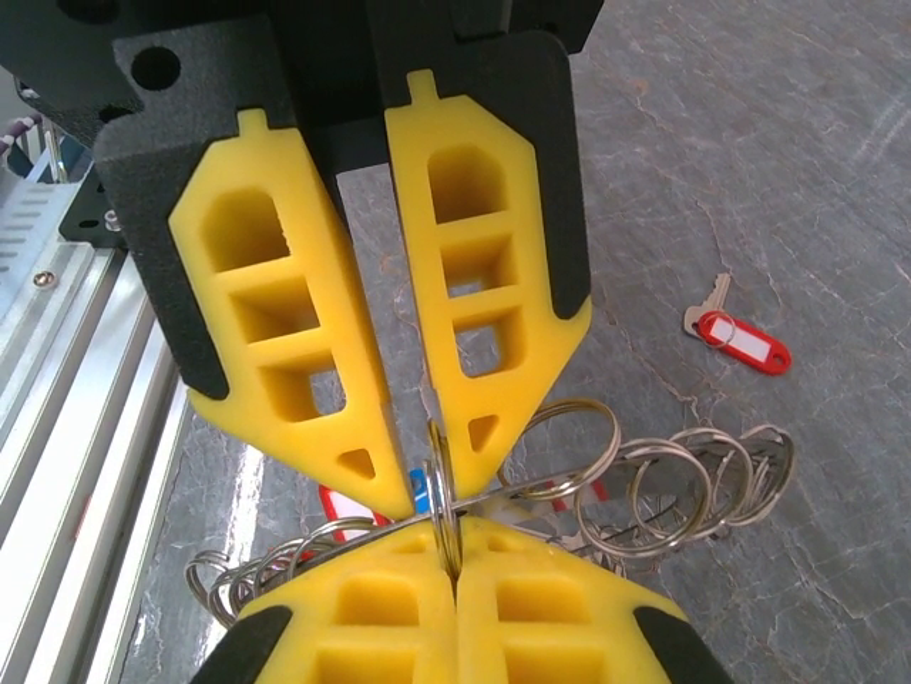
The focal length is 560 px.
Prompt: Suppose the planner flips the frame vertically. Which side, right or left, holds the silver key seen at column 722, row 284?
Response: Right

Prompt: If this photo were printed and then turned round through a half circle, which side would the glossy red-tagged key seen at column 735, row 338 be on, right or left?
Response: Left

